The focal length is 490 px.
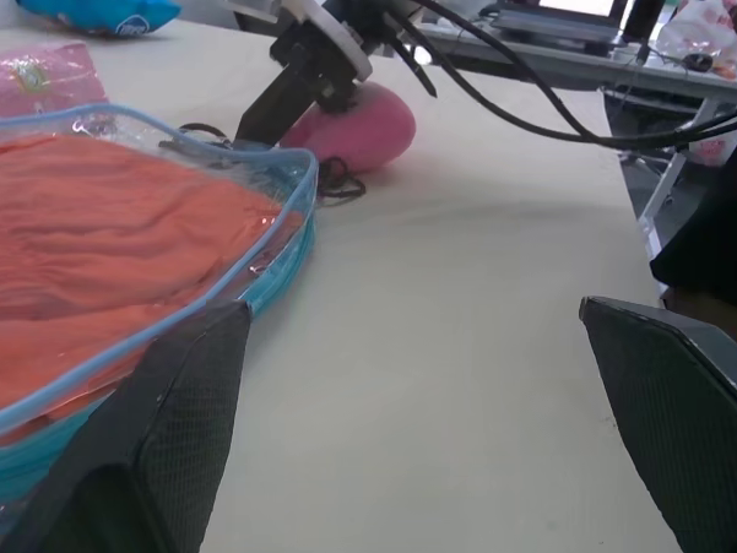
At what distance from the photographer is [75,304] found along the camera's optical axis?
186 millimetres

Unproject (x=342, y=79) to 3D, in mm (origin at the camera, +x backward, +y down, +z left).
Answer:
(-314, -128, 17)

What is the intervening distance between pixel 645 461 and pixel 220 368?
2.82 inches

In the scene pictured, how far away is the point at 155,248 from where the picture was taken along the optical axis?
8.66 inches

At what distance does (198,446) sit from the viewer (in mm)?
69

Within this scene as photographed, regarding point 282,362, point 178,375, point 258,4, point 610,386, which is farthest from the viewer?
point 258,4

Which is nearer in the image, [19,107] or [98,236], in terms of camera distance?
[98,236]

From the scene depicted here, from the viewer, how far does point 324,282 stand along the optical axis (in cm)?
24.4

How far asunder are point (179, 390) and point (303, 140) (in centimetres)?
29.5

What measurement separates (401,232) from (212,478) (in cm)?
23.7

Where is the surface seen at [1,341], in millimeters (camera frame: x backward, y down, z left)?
(-161, 22, 125)

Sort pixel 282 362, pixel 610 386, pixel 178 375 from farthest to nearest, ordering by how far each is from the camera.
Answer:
pixel 282 362 → pixel 610 386 → pixel 178 375

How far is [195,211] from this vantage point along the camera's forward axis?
0.249m

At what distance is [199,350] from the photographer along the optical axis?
7.3 centimetres

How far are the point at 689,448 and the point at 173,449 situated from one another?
0.071m

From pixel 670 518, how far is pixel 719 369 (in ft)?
0.083

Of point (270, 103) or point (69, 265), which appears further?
point (270, 103)

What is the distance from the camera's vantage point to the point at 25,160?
10.84 inches

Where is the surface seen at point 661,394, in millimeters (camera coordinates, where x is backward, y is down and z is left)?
(-75, 18, -45)

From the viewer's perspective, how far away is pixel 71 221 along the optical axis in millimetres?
226

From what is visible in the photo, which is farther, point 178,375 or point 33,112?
point 33,112

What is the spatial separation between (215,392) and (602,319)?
7.2 cm

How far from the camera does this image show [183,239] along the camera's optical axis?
0.751 feet
